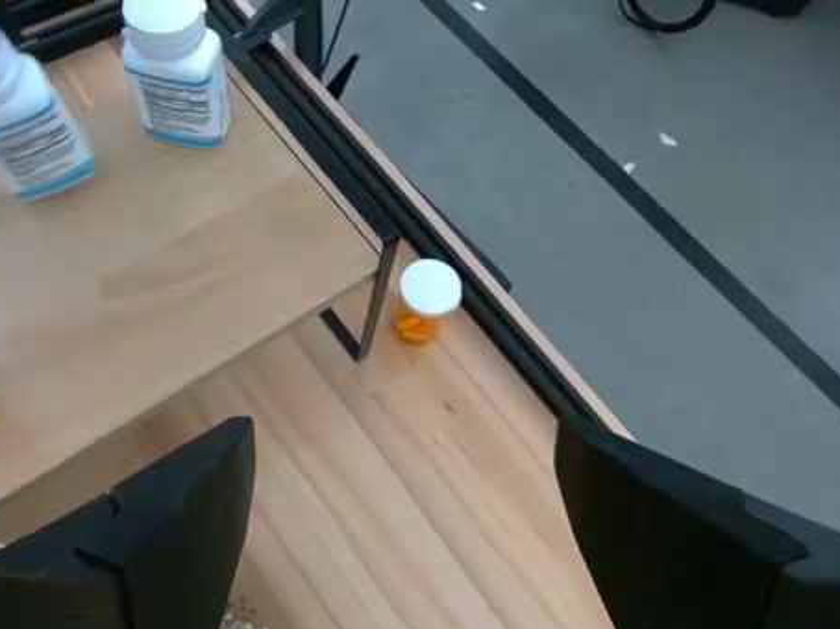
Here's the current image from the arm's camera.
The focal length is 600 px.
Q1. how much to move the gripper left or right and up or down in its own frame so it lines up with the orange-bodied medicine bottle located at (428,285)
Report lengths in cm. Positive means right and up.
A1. [4.3, -6.5]

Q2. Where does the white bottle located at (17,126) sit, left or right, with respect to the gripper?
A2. left

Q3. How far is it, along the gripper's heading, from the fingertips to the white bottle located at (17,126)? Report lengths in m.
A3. 0.217

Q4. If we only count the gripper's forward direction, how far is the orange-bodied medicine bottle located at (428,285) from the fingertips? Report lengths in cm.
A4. 32.9

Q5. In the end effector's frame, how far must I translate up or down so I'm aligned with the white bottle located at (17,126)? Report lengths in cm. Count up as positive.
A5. 4.9

